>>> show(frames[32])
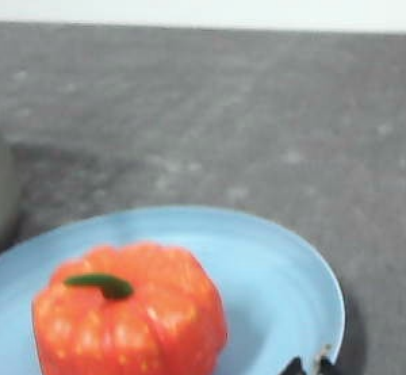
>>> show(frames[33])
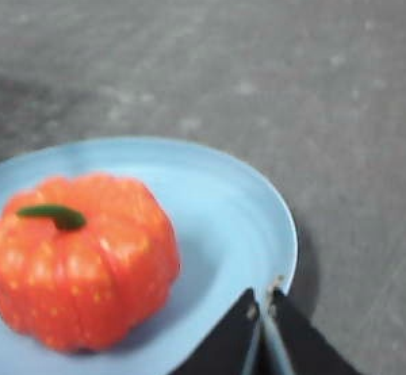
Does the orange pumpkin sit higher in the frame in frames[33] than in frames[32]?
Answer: yes
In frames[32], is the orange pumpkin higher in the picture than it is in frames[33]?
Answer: no
